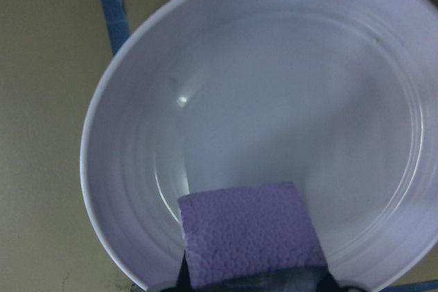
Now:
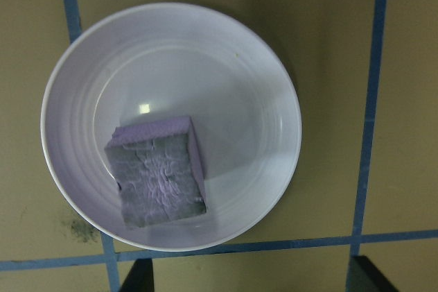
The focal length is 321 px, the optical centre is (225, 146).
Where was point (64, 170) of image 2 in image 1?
[119, 234]
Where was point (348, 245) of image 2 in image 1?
out of view
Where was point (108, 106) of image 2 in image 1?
[175, 134]
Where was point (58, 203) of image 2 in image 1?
[110, 264]
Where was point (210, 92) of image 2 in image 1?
[327, 100]
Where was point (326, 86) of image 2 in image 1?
out of view
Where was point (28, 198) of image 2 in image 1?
[69, 262]
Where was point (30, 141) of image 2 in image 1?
[64, 189]
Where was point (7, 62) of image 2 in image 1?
[15, 80]
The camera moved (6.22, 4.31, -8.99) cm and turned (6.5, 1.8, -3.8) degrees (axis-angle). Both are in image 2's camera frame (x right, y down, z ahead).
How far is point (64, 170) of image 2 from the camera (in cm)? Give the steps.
Same point in image 1: (119, 234)
Lens distortion: small
With the camera's turn undone = (119, 234) rotated by (-6.5, -1.8, 3.8) degrees = (96, 268)
Parallax in y = 268 - 170 = 98 px
Pixels from centre = 268 - 146 = 122 px
Depth = (focal length · move down - pixels from centre · move ahead) / parallax = (321 · 4.31 - 122 · (-8.99)) / 98 = (1383.51 - (-1096.78)) / 98 = 2480.29 / 98 = 25.3 cm
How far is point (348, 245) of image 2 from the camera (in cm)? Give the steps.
Same point in image 1: out of view, so can't triangulate
Estimated depth ≈ 32.4 cm
